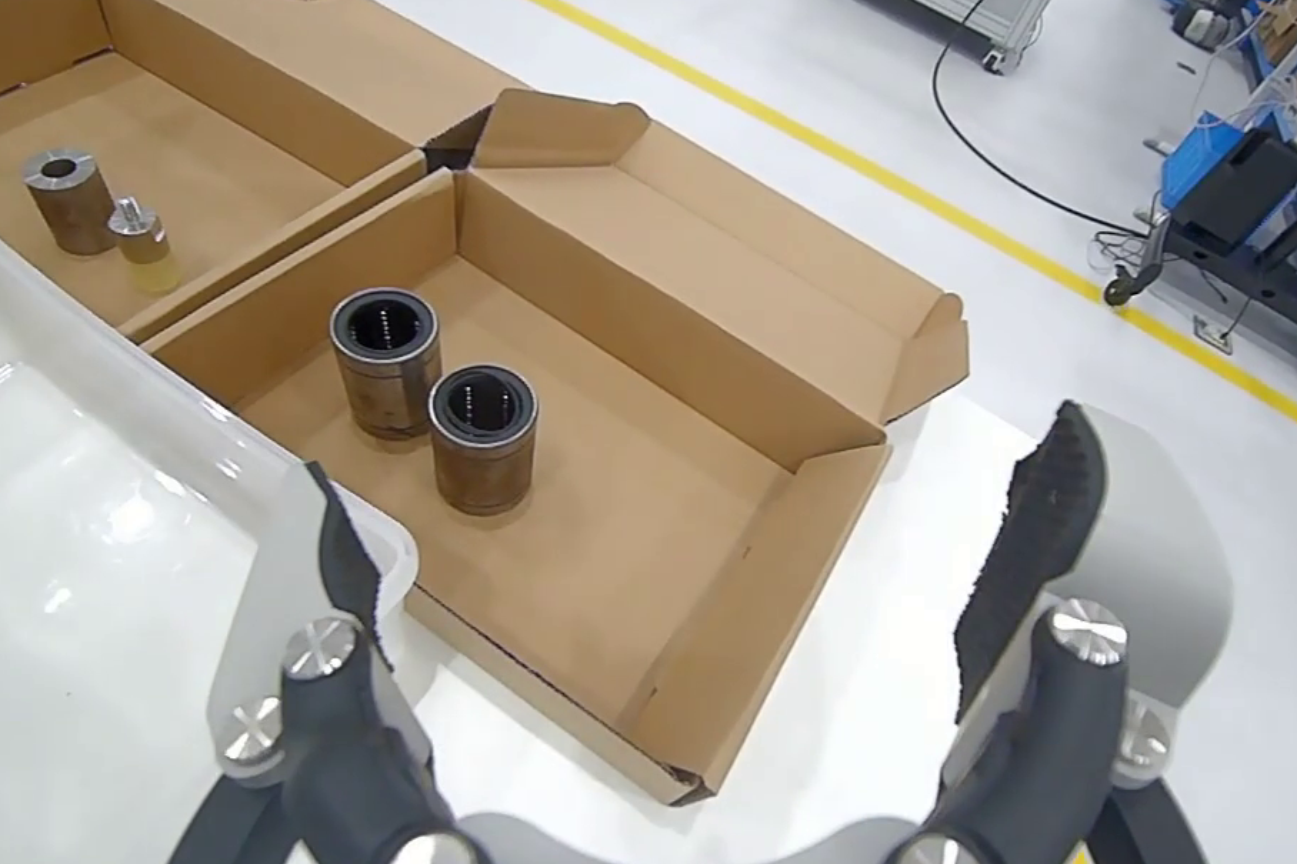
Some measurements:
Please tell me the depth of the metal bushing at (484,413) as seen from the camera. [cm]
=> 35.9 cm
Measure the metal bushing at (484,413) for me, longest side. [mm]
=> 82 mm
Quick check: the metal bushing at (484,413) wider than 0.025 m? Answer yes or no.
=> Yes
